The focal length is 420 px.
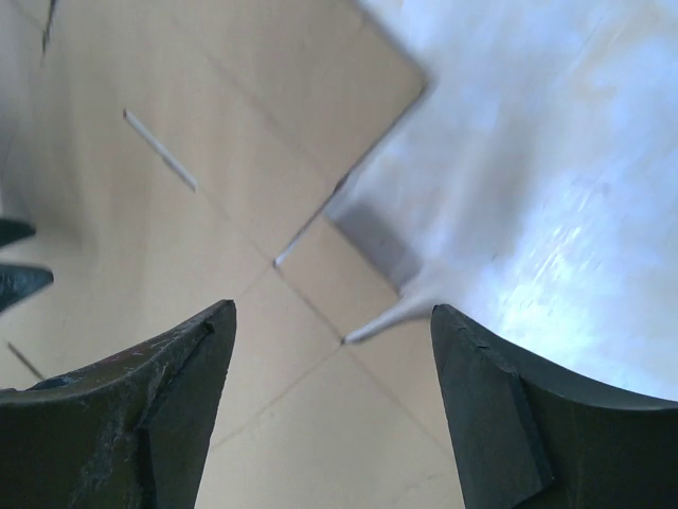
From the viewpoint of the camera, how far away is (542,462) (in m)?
0.069

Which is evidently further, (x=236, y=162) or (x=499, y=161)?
(x=236, y=162)

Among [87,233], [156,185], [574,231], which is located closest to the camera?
[574,231]

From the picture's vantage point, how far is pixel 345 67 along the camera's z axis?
0.185 metres

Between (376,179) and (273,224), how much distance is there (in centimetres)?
6.3

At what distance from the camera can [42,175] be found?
272 millimetres

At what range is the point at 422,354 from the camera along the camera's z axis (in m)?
0.221

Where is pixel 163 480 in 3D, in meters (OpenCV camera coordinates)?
(-0.038, 0.048, 0.089)

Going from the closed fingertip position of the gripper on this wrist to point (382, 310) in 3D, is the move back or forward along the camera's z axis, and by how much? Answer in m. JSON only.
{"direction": "forward", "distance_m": 0.071}

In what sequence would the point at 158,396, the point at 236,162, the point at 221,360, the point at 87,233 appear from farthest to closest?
the point at 87,233, the point at 236,162, the point at 221,360, the point at 158,396

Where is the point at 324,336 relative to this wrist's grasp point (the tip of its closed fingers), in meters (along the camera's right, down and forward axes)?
(-0.004, 0.025, 0.089)

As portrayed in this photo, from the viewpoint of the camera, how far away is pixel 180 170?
23.3 cm

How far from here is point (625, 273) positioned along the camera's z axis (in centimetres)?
17.4

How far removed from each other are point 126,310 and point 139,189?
92 mm

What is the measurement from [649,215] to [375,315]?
0.423 ft

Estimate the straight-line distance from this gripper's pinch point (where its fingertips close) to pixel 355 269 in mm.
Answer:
70

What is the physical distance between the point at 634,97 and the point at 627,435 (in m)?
0.152

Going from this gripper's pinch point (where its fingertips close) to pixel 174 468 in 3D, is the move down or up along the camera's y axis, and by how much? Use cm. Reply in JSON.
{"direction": "down", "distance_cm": 2.8}

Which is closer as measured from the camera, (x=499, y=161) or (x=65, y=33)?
(x=499, y=161)

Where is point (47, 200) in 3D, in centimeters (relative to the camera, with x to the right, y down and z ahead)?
(-19.9, -3.9, 27.9)

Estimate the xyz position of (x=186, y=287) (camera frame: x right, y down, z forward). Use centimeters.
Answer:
(-9.6, 1.9, 26.2)

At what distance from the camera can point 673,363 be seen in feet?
0.590

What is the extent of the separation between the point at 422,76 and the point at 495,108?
0.109 feet

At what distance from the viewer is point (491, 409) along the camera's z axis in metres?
0.092

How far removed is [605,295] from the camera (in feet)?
0.591

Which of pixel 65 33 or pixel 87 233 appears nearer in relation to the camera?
pixel 65 33

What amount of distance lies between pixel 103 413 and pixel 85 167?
0.791 feet
